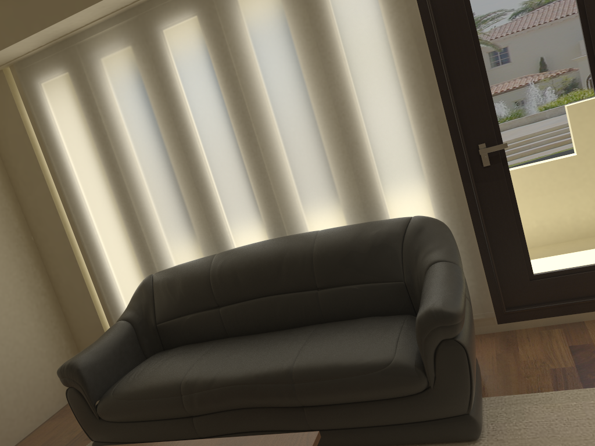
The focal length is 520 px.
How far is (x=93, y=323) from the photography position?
4.20m

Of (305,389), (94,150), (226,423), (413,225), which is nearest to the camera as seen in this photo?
(305,389)

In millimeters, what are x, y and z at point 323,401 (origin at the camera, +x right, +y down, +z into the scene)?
(124, 841, 2425)

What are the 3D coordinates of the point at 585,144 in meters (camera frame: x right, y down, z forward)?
(1.56, -0.43, 2.79)

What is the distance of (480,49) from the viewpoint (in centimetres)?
282

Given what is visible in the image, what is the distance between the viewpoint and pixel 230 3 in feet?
10.3

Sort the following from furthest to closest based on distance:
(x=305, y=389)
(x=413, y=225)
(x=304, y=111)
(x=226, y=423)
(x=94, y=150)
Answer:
(x=94, y=150), (x=304, y=111), (x=413, y=225), (x=226, y=423), (x=305, y=389)

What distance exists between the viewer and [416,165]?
9.96 ft

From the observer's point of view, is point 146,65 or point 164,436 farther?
point 146,65

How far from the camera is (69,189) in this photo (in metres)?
3.90

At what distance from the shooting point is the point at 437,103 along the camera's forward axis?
2.91 meters

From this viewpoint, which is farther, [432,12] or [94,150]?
[94,150]

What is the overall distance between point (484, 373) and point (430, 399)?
65 centimetres

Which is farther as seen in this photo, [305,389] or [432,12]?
[432,12]

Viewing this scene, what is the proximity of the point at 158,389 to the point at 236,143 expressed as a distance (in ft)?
5.17

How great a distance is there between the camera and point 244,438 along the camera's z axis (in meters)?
1.94

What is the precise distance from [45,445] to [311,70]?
306cm

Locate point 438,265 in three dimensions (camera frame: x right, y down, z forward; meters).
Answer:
(0.71, 0.21, 2.61)

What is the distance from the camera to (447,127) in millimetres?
2925

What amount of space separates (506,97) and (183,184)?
2.12m

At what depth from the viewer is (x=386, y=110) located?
9.86ft

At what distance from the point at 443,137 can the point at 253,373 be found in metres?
1.67

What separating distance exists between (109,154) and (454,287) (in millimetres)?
2589
